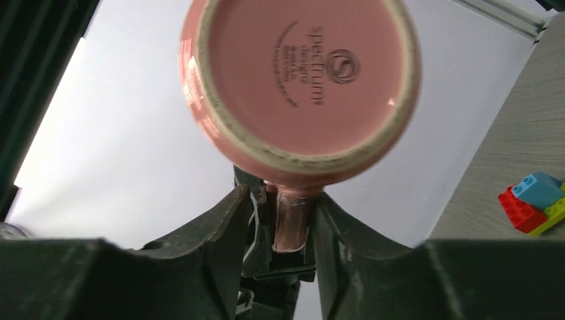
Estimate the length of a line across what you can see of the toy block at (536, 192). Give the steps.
Real span: about 4.6 cm
Edges: (531, 204), (546, 173)
Span in the image = sqrt((546 - 531)^2 + (204 - 173)^2) = 34 px
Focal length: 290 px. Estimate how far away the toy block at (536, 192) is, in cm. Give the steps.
Depth = focal length * real span / span in the image = 290 * 4.6 / 34 = 39.2 cm
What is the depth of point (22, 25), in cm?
60.7
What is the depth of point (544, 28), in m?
0.61
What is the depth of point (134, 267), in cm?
4.0
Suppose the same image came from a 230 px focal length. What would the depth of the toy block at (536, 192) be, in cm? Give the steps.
Depth = focal length * real span / span in the image = 230 * 4.6 / 34 = 31.1 cm
